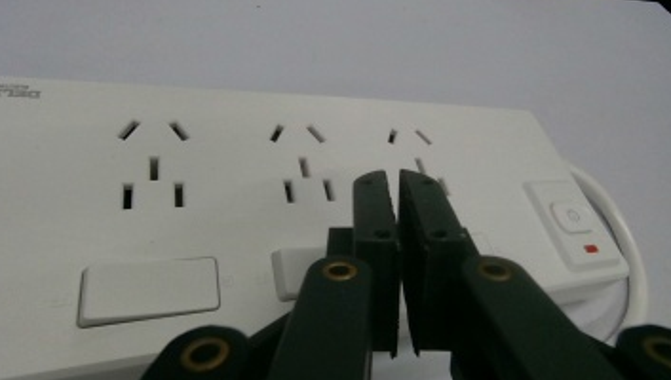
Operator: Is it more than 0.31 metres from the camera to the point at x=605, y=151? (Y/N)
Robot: N
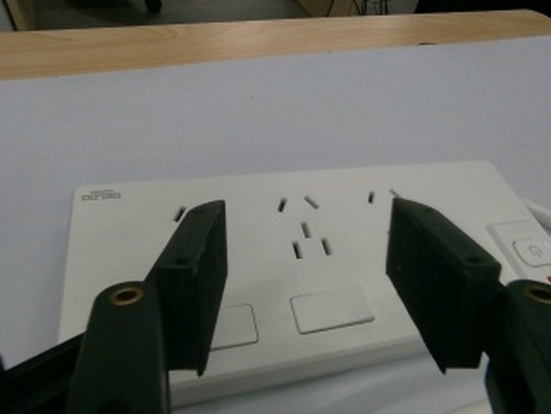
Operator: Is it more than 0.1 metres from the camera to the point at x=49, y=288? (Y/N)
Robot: Y
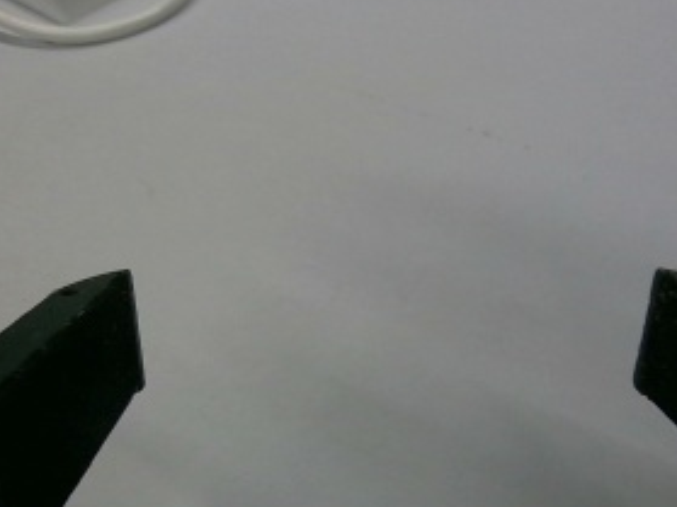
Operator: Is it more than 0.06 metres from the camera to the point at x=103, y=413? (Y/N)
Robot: Y
